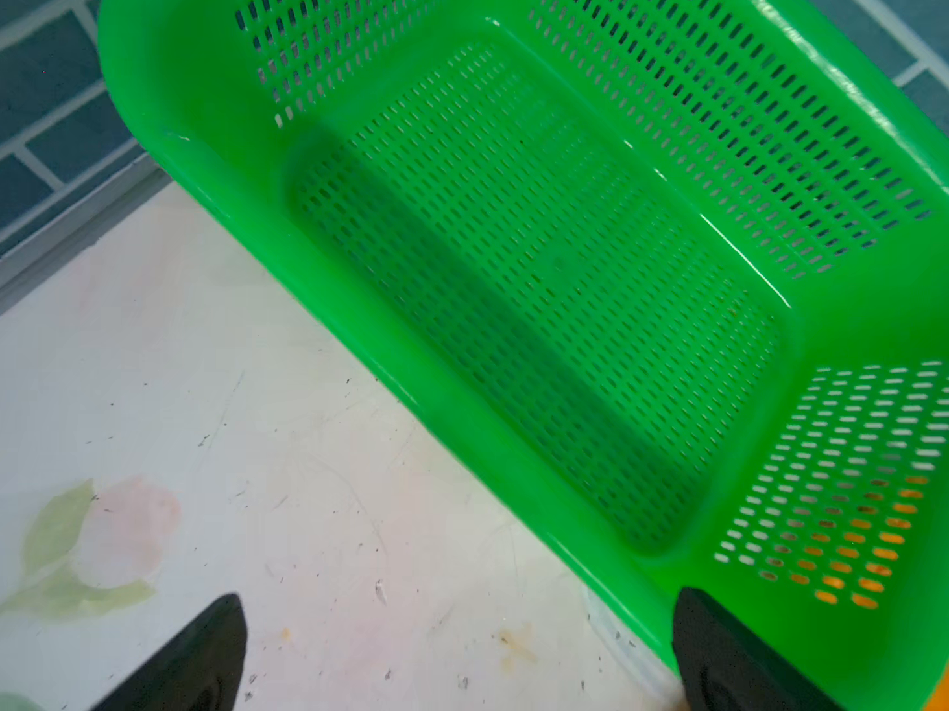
Do you know how far the fingertips are from the green basket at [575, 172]?

258 mm

